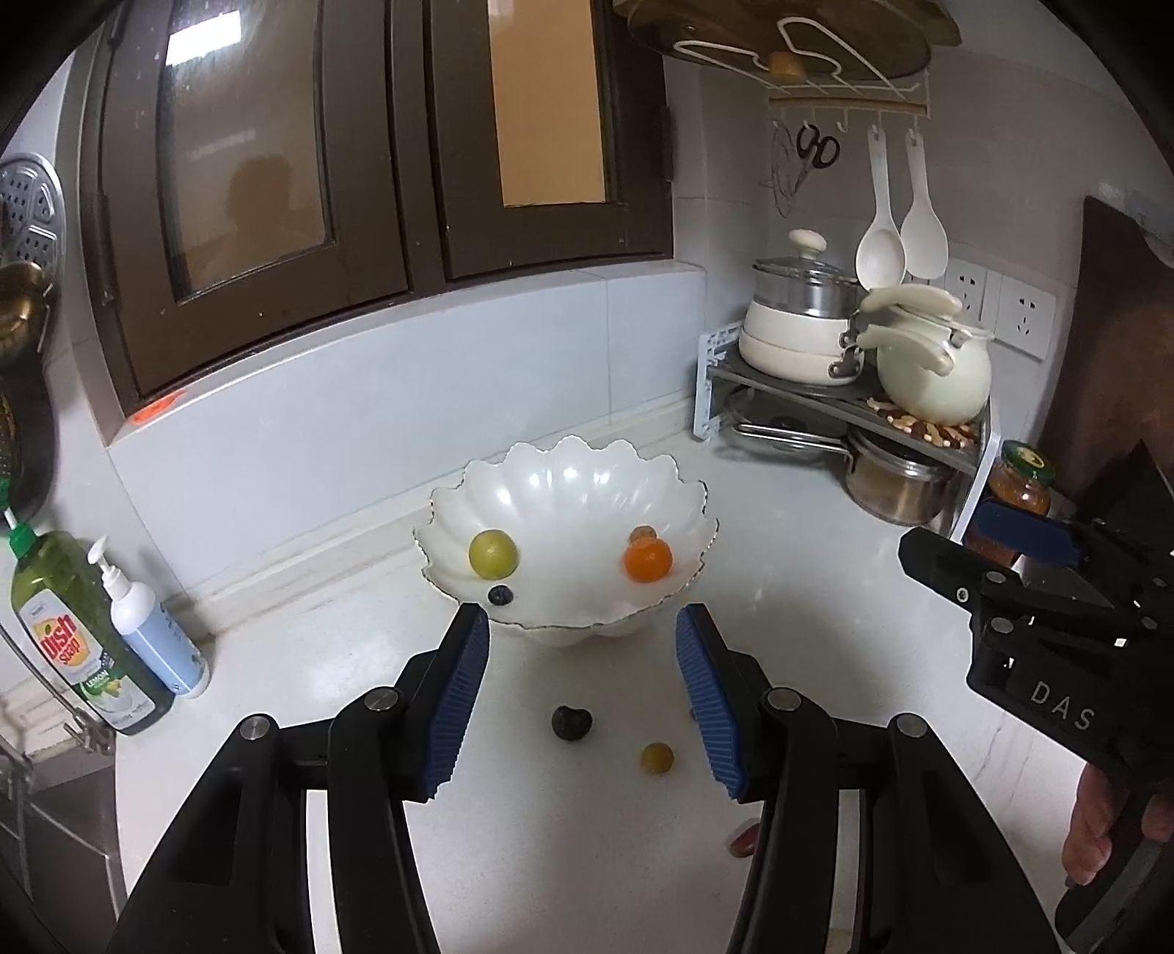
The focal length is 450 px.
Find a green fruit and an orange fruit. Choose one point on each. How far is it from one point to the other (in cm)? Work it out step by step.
Green fruit: at (491, 551), depth ≈ 42.1 cm
Orange fruit: at (646, 558), depth ≈ 40.7 cm
Difference across the image ≈ 14.5 cm
Depth difference = 42.1 − 40.7 = 1.4 cm
Distance = √(difference across the image² + depth difference²) = √(14.5² + 1.4²) = 14.6 cm
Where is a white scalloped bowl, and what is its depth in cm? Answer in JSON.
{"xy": [569, 505], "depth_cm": 52.5}
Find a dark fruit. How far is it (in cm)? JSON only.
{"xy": [572, 723], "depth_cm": 29.6}
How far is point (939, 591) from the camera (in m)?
0.11
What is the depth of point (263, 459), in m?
0.36
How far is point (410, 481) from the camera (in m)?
0.48
